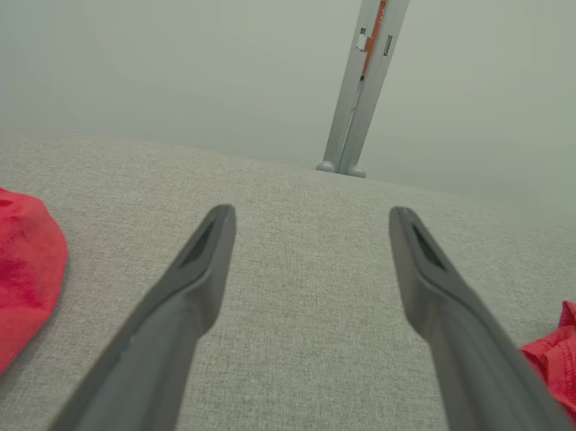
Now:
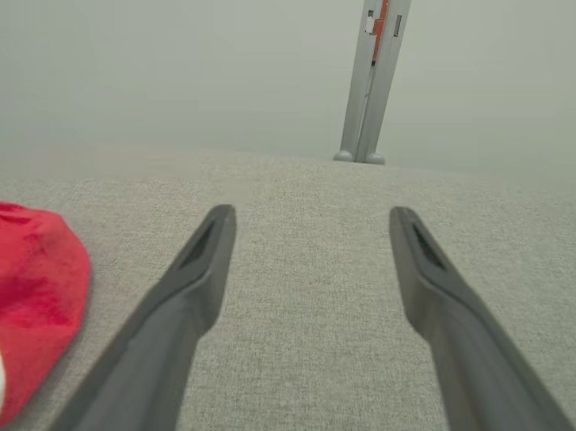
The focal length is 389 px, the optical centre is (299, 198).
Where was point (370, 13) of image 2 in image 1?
[362, 30]
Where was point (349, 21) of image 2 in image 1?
[341, 36]
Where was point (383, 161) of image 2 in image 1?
[363, 175]
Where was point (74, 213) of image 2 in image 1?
[54, 200]
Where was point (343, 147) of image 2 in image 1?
[326, 158]
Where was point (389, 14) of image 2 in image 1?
[381, 33]
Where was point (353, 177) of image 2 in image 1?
[333, 187]
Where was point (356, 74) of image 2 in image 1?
[345, 88]
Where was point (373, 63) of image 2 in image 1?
[362, 79]
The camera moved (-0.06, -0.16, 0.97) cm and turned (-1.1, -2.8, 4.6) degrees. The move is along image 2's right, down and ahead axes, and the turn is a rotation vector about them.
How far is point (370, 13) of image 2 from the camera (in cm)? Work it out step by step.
In image 1: (362, 30)
Lens distortion: small
With the camera's turn undone = (362, 30) rotated by (1.1, 2.8, -4.6) degrees = (368, 14)
Shift in x = 368 - 370 = -2 px, too small to triangulate
Depth ≈ 64.8 cm
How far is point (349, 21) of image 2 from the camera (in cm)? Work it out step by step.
In image 1: (341, 36)
Lens distortion: small
With the camera's turn undone = (341, 36) rotated by (1.1, 2.8, -4.6) degrees = (347, 23)
Shift in x = 347 - 349 = -2 px, too small to triangulate
Depth ≈ 65.2 cm
